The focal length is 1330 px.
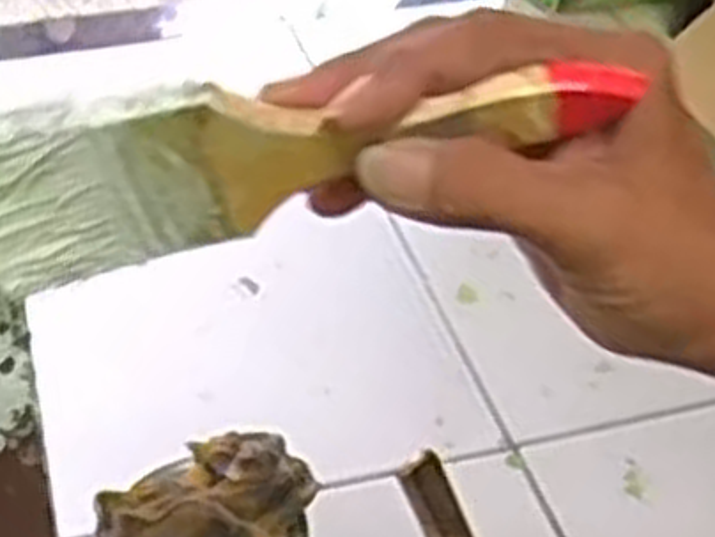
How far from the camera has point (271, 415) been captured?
36.41 inches

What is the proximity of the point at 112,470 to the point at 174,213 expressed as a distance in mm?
581

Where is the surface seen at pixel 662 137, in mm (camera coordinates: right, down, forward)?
(80, -35, 358)

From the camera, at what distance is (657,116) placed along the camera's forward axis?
357mm

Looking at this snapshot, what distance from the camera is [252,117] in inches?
13.38

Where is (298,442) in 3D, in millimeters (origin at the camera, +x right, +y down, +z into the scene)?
(-42, 121, 927)

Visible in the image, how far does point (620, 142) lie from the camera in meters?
0.356

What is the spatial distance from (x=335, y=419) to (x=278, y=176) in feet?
1.918

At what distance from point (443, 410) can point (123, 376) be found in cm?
22.1

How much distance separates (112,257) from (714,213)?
166 mm

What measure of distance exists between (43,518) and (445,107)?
0.213 meters

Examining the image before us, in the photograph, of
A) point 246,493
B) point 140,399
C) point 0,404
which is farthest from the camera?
point 140,399

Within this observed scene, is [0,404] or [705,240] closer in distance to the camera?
[705,240]

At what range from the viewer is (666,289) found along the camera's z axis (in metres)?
0.356

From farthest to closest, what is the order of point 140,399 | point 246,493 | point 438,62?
point 140,399 → point 246,493 → point 438,62

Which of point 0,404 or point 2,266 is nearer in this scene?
point 2,266

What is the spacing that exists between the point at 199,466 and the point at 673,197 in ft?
1.257

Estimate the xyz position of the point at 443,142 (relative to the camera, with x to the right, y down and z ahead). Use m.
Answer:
(0.022, -0.032, 0.346)

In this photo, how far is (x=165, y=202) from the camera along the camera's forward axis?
0.359 meters

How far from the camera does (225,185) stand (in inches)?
13.99

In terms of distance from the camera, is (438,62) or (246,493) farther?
(246,493)

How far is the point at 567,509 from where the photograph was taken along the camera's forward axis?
2.814 feet

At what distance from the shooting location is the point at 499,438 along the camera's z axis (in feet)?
2.950
